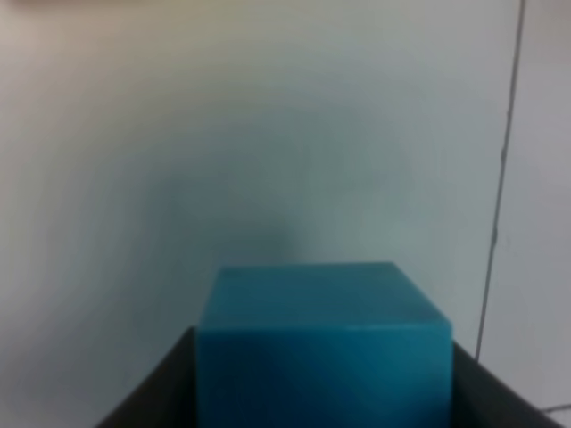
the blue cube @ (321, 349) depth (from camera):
11 cm.
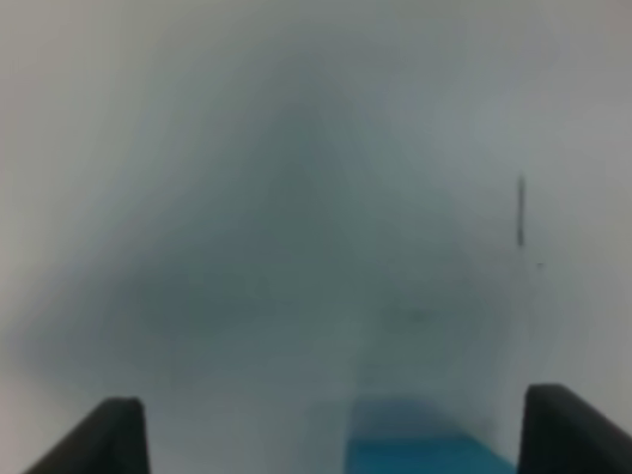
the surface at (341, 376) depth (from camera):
20 cm.
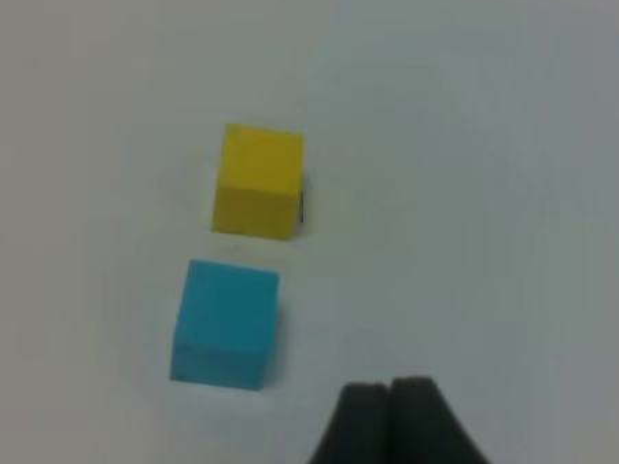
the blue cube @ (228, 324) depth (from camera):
35 cm.
